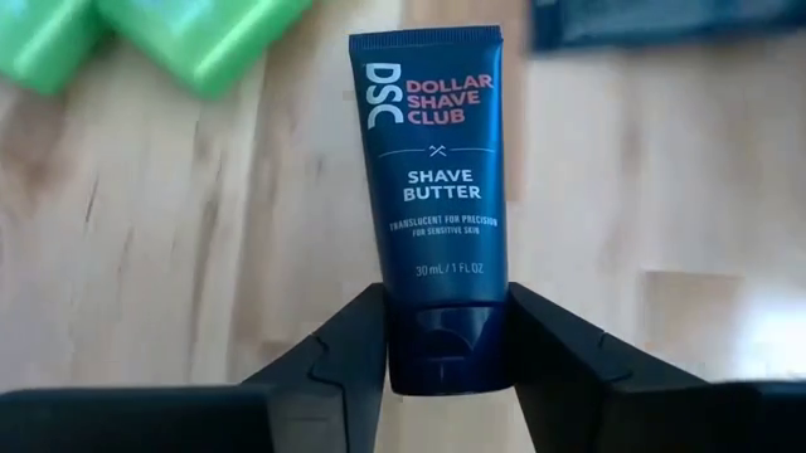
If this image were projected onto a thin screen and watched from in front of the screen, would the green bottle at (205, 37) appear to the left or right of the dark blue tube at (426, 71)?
left
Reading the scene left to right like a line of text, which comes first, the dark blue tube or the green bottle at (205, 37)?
the green bottle
